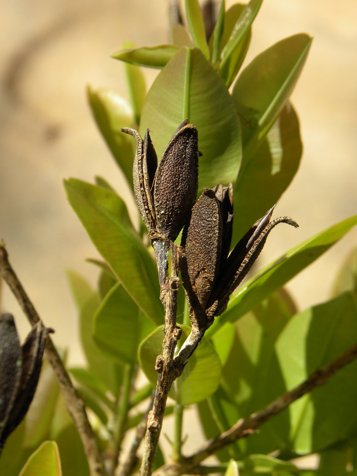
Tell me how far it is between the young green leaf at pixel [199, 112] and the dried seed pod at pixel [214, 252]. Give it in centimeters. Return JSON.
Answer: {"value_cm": 4.9}
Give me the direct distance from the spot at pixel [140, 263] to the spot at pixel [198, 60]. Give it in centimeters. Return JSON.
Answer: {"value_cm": 5.2}
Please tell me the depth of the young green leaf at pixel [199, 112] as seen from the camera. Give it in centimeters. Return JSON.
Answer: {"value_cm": 15.9}
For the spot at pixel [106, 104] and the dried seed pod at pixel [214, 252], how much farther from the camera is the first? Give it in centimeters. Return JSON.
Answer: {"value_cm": 9.9}
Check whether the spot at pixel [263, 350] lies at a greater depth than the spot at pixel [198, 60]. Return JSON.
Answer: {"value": true}
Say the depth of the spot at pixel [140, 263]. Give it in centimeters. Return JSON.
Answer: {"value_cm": 16.6}
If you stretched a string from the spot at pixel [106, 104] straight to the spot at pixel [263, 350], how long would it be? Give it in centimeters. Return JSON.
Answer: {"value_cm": 10.0}
